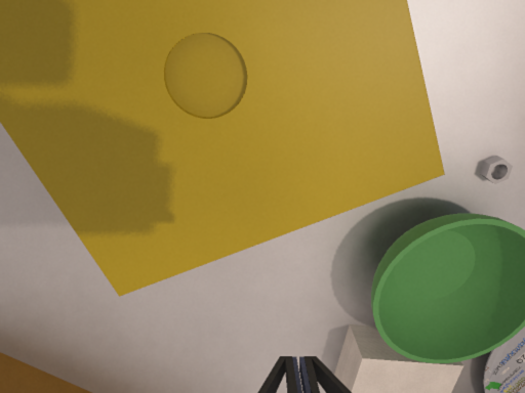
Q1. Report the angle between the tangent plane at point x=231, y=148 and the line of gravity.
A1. 90°

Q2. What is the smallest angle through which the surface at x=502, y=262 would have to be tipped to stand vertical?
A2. 40°

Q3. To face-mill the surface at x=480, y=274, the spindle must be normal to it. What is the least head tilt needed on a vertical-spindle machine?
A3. 34°

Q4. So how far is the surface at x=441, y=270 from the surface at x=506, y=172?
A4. 3 inches

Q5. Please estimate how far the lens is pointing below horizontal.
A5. 67°

